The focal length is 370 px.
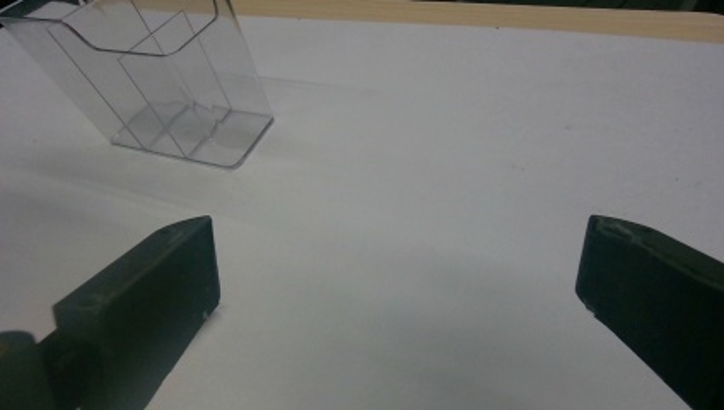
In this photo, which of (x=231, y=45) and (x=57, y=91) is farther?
(x=57, y=91)

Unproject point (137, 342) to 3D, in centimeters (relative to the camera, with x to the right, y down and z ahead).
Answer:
(-3.8, 2.3, 6.2)

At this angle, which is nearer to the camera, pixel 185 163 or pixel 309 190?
pixel 309 190

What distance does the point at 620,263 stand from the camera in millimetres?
75

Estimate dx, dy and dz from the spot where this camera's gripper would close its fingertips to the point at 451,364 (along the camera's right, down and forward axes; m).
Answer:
(0.031, 0.064, 0.049)

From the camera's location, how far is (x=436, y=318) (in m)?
0.175

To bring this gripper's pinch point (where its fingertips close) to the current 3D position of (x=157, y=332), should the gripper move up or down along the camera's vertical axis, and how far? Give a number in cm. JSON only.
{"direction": "down", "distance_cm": 1.7}

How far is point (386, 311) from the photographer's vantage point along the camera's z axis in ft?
0.591

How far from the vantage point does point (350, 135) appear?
0.262m

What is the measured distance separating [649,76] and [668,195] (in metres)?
0.113

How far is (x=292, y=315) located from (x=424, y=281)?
6.8cm

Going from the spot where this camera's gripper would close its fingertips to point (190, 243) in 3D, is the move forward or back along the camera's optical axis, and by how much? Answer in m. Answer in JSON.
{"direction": "back", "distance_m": 0.036}

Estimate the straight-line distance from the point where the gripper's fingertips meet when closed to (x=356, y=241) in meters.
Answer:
0.097

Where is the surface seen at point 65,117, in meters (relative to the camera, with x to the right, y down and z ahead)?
(-0.263, -0.078, 0.327)

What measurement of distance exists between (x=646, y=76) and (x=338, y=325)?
273mm

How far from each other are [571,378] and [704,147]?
0.552 feet

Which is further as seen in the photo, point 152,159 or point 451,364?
point 152,159

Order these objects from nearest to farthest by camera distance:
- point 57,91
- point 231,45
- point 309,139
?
point 231,45 < point 309,139 < point 57,91

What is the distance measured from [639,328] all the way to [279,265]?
0.542ft

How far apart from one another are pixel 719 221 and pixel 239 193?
0.266 meters

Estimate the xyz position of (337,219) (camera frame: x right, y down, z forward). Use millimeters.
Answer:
(-14, 9, 219)

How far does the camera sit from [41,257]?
0.230 metres

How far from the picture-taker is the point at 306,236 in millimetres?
214

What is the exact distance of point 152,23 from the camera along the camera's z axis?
258 millimetres

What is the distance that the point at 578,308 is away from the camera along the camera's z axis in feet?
0.556

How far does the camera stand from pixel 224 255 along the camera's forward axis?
0.213 m

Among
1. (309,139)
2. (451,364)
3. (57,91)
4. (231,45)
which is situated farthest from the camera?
(57,91)
